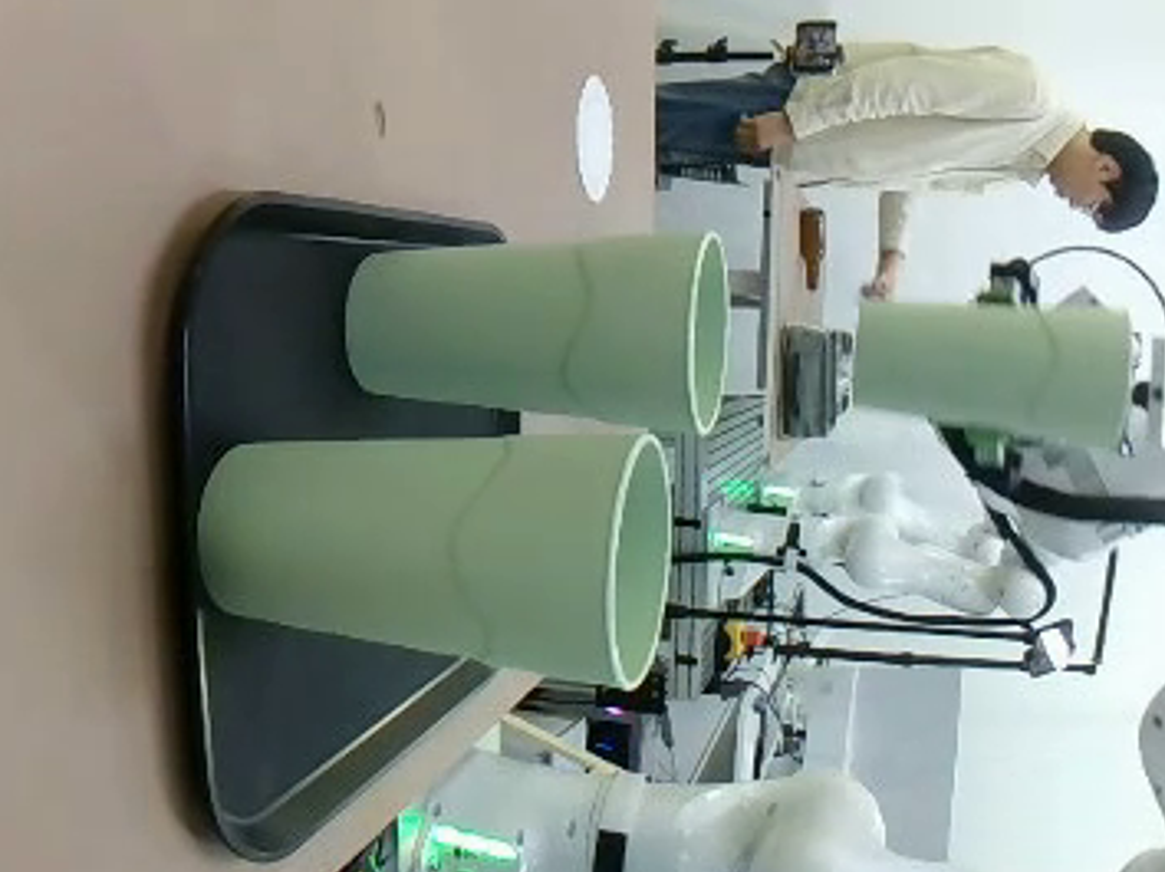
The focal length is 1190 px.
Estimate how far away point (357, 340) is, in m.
0.486
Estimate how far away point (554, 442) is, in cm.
37.5
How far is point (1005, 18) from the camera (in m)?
3.023
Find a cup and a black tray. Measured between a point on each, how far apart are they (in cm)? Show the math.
Cup: pixel (607, 330), depth ≈ 44.6 cm
Black tray: pixel (301, 712), depth ≈ 50.1 cm
Difference across the image ≈ 20.0 cm
Depth difference = 50.1 - 44.6 = 5.5 cm
Straight-line distance = sqrt(difference across the image^2 + depth difference^2) = sqrt(20.0^2 + 5.5^2) = 20.7 cm
